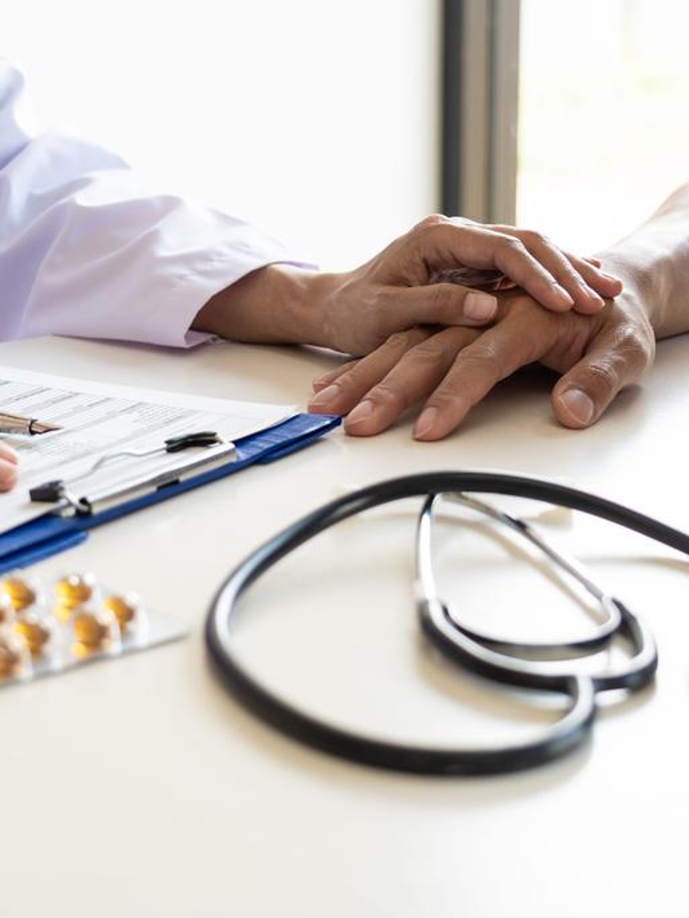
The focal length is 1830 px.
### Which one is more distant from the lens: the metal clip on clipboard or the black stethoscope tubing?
metal clip on clipboard

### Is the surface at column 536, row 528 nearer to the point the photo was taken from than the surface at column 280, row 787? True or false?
False

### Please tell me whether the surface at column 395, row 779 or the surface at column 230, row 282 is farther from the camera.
surface at column 230, row 282

